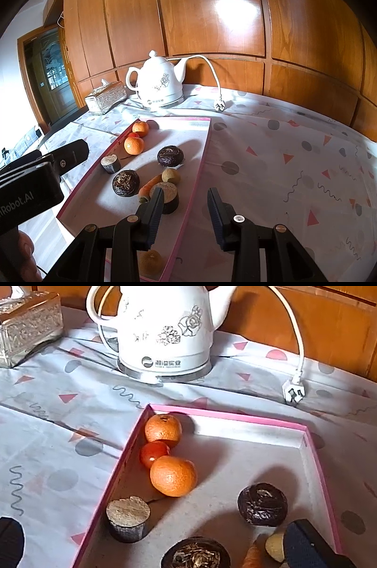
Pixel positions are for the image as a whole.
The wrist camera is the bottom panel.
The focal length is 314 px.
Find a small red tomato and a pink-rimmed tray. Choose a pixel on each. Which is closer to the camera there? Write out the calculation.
Small red tomato: pixel (154, 453), depth ≈ 29.2 cm
Pink-rimmed tray: pixel (257, 456), depth ≈ 32.3 cm
Depths: 29.2 < 32.3
Answer: small red tomato
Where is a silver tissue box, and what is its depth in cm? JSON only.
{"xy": [14, 328], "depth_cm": 48.0}
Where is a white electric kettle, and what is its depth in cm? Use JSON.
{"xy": [169, 323], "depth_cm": 41.1}
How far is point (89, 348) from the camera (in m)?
0.556
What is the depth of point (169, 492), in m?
0.264
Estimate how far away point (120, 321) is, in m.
0.446
